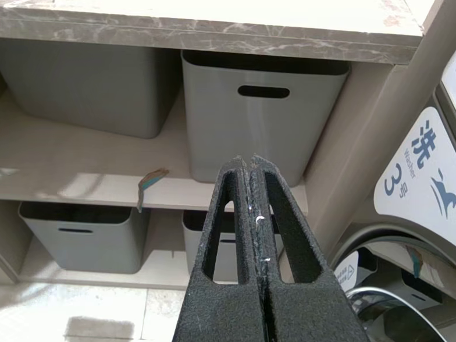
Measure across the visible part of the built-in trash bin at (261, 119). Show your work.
Real size ≈ 23.0 cm
Edges: (186, 115), (323, 124)
Size in pixels = √((323 − 186)² + (124 − 115)²) = 137 px
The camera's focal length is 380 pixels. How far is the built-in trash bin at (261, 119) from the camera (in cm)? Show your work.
Depth = focal length × real size / size in pixels = 380 × 23.0 / 137 = 63.8 cm
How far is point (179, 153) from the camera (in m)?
0.848
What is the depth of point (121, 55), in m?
0.678
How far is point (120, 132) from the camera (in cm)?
85.4
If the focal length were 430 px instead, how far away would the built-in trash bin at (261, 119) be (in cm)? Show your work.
Depth = focal length × real size / size in pixels = 430 × 23.0 / 137 = 72.2 cm
